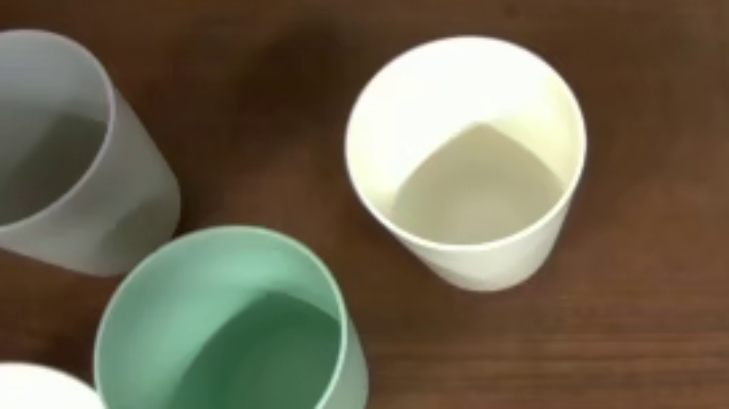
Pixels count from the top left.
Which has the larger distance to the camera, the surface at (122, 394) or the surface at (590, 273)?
the surface at (590, 273)
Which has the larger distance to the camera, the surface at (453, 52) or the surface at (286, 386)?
the surface at (286, 386)
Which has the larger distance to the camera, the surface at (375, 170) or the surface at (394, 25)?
the surface at (394, 25)
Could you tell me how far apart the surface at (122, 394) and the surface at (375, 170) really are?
0.110 meters
